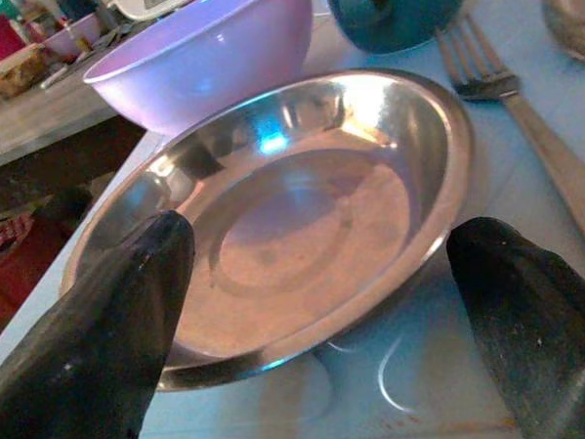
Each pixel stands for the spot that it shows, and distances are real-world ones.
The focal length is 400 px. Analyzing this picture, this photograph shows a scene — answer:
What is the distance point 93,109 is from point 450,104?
479 mm

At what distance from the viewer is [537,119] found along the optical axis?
5.36 inches

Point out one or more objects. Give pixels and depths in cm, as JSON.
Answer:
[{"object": "plate", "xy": [305, 225], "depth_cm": 15.3}]

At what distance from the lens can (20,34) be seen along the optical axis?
36.88 inches

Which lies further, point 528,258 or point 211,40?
point 211,40

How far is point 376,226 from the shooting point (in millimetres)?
135

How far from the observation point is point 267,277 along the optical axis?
0.142 m

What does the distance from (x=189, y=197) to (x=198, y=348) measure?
0.079 meters

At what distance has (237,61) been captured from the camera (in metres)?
0.187

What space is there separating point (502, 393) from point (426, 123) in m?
0.082

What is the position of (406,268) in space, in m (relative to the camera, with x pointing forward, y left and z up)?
(0.083, -0.024, -0.010)

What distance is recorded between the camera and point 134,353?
0.067 meters

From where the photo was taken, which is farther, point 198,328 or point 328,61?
point 328,61

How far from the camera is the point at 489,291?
0.080m

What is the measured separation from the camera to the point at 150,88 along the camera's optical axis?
19.0 centimetres

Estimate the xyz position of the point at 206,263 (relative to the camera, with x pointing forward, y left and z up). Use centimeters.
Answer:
(16.3, 3.5, -1.8)

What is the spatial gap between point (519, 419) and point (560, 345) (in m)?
0.022

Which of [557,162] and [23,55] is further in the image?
[23,55]
